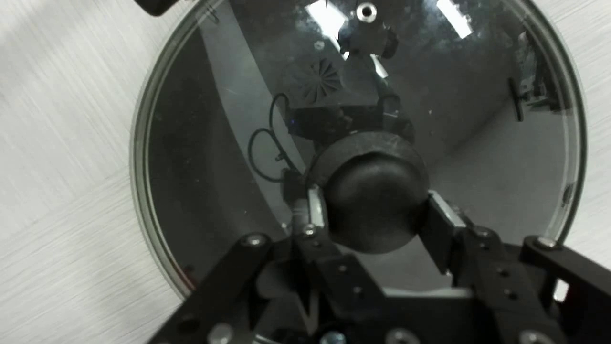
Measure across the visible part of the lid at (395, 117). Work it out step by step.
True size ≈ 24.6 cm
Edges: (132, 156), (579, 91)
Size in pixels = √((579 - 132)² + (156 - 91)²) = 452 px
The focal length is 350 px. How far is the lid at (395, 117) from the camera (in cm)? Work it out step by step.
Depth = focal length × true size / size in pixels = 350 × 24.6 / 452 = 19.0 cm
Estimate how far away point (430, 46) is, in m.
0.186
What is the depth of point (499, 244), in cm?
12.0
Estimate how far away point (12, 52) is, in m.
0.285
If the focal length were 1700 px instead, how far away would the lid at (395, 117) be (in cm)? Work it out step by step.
Depth = focal length × true size / size in pixels = 1700 × 24.6 / 452 = 92.5 cm
